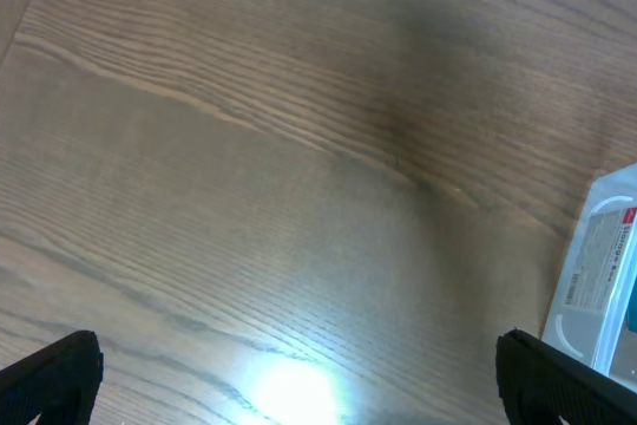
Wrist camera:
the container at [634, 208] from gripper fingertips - 12.2 inches
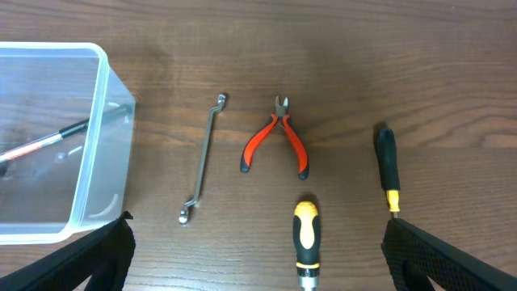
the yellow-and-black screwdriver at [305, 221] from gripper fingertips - 7.6 inches
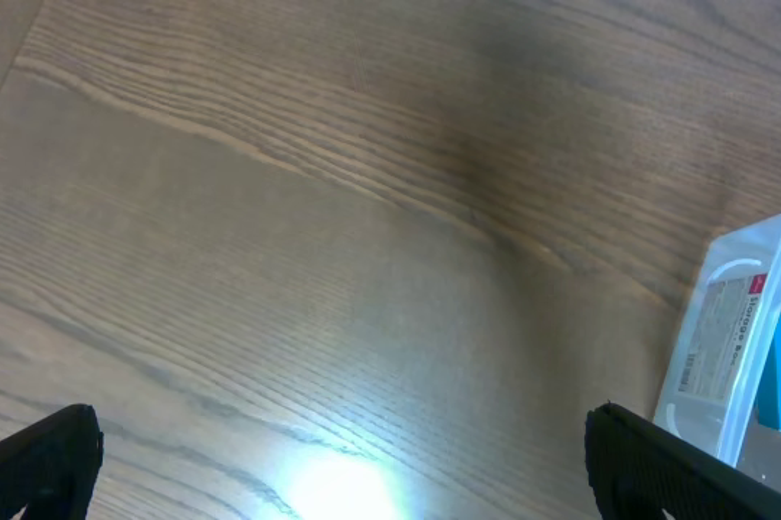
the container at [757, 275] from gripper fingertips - 12.6 inches
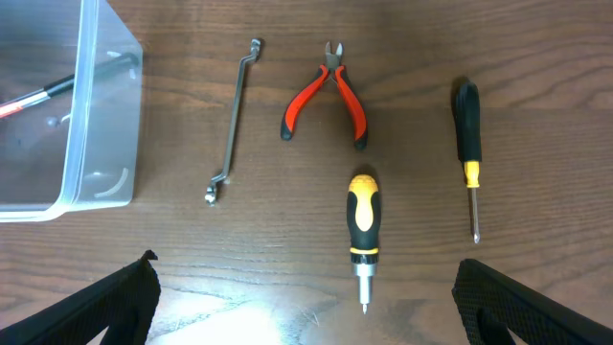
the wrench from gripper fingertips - 10.3 inches
